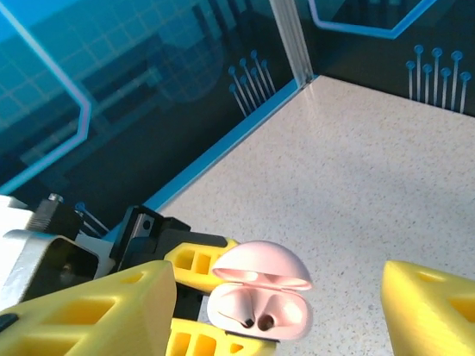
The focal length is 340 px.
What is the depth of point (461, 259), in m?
0.478
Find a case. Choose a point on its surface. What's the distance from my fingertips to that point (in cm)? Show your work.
Where the fingertips would meet: pixel (277, 277), depth ~ 9.3 cm
Case: pixel (259, 304), depth ~ 15.3 cm
Ahead = object depth - fingertip depth = 15.3 - 9.3 = 6.0 cm
Right of the fingertips ~ -0.8 cm
Down from the fingertips ~ 3.5 cm
Straight-line distance = sqrt(ahead**2 + right**2 + down**2) = sqrt(6.0**2 + (-0.8)**2 + 3.5**2) = 7.0 cm
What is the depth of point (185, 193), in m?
0.754
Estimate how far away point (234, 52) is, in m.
0.807
